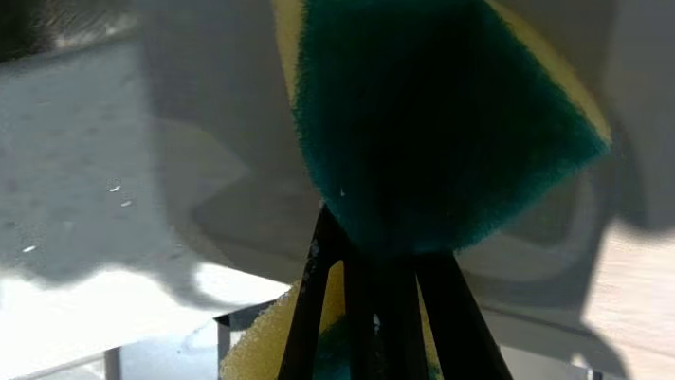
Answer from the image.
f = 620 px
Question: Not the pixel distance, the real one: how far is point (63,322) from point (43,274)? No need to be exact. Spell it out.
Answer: Two centimetres.

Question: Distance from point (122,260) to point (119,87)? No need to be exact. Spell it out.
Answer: Six centimetres.

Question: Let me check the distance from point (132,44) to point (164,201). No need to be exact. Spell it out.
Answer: Five centimetres.

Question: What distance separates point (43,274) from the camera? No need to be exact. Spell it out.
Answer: Nineteen centimetres.

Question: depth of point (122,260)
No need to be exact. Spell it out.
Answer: Twenty centimetres.

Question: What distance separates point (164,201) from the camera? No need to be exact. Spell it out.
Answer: Nineteen centimetres.

